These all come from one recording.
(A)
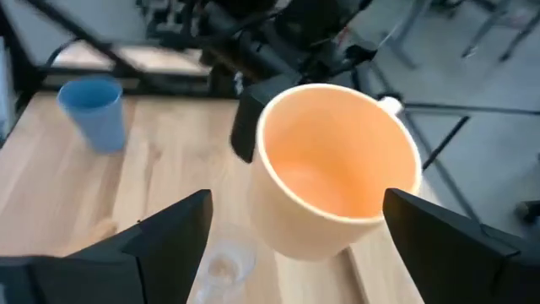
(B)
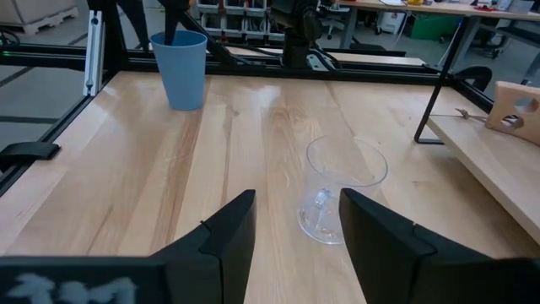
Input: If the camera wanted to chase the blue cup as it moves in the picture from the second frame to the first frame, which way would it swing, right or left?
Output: Left
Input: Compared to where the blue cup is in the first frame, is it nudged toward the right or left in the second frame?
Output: Right
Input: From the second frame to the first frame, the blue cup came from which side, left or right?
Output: Right
